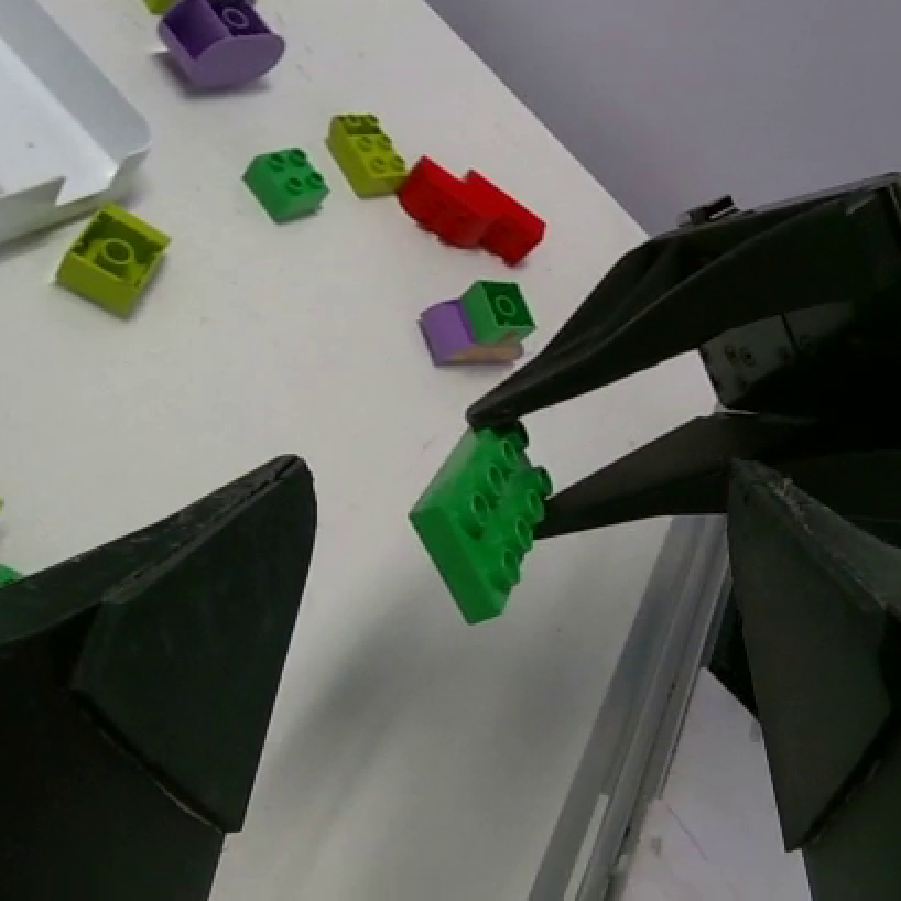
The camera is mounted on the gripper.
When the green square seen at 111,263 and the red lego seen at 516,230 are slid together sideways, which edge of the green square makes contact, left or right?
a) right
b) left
a
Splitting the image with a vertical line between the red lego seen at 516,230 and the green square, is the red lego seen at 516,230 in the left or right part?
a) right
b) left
a
